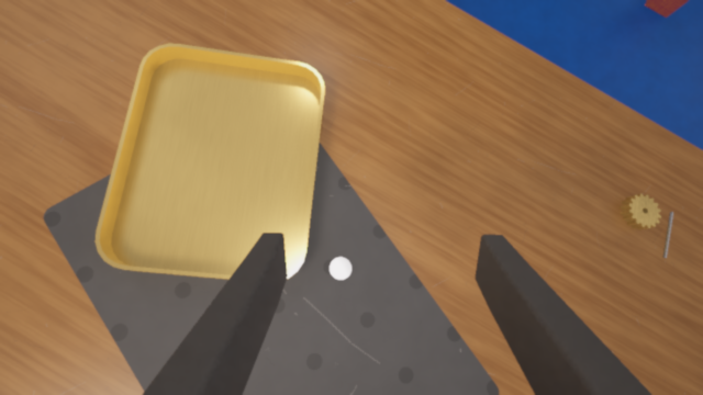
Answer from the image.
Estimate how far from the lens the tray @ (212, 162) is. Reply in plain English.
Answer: Estimated at 35.5 centimetres.
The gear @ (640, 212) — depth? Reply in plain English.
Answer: The camera is 39.3 centimetres from the gear @ (640, 212).
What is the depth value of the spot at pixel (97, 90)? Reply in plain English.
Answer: 36.2 centimetres or so.
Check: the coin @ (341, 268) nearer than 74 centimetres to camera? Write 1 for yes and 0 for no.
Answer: 1
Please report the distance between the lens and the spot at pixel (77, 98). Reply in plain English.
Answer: It's roughly 35.8 centimetres from the lens.
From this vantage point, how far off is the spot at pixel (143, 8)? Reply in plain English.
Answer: About 39.0 centimetres from the camera.
